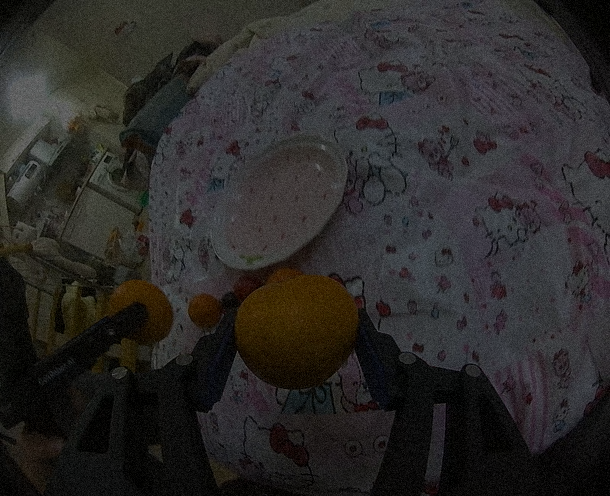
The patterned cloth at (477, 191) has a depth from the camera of 164 millimeters.
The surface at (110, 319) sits 128 millimeters from the camera.
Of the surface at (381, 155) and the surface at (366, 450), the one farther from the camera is the surface at (381, 155).
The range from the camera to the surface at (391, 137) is 224 millimeters.
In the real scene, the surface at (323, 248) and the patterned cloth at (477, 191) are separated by 165 millimeters, point to point.
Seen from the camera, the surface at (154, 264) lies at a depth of 458 millimeters.
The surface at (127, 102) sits 627 millimeters from the camera.
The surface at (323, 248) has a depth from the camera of 233 millimeters.
